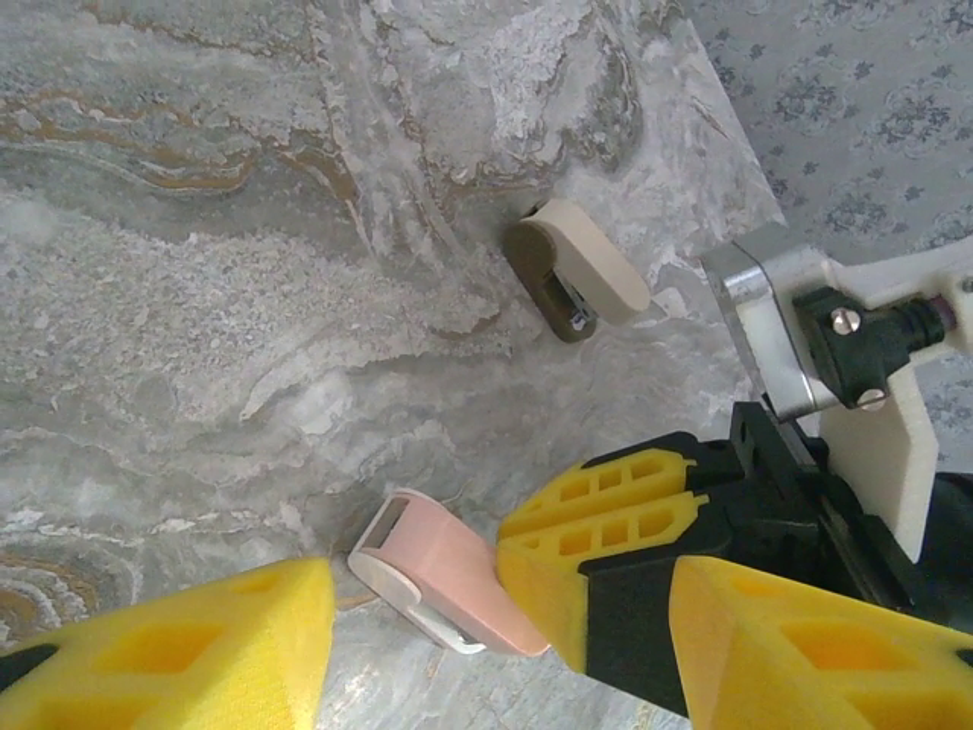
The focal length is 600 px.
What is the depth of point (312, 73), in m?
0.222
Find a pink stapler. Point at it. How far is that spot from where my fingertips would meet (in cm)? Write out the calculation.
Where the fingertips would meet: at (502, 590), depth ≈ 9.3 cm
Pink stapler: at (417, 555), depth ≈ 17.5 cm
Ahead = object depth - fingertip depth = 17.5 - 9.3 = 8.2 cm
Right of the fingertips ≈ -2.4 cm
Down from the fingertips ≈ 2.1 cm
Distance = sqrt(ahead^2 + right^2 + down^2) = sqrt(8.2^2 + (-2.4)^2 + 2.1^2) = 8.8 cm
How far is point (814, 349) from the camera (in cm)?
13.3
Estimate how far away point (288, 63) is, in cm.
21.6
